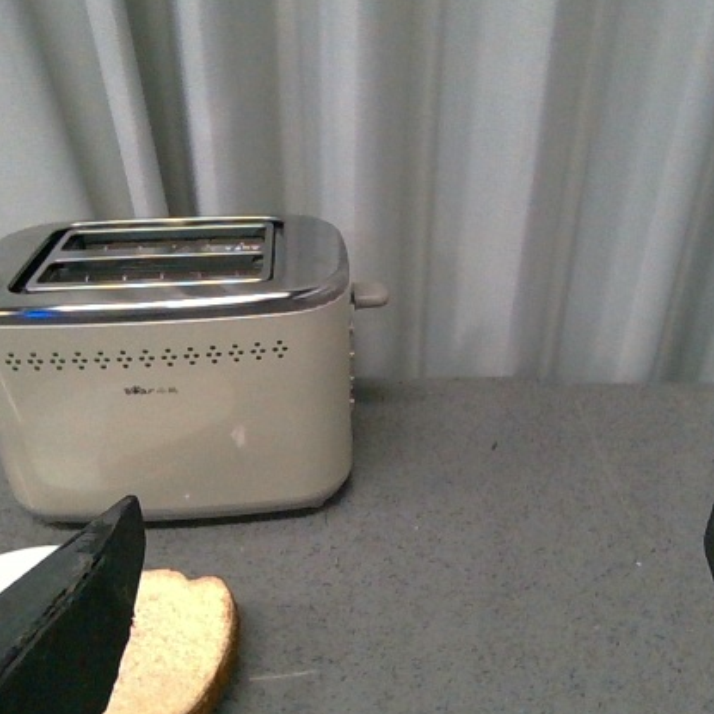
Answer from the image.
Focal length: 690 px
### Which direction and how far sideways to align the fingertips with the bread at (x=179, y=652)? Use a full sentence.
The lateral move that lines the hand up with the bread at (x=179, y=652) is 10 cm left.

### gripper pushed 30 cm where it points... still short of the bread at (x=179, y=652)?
No.

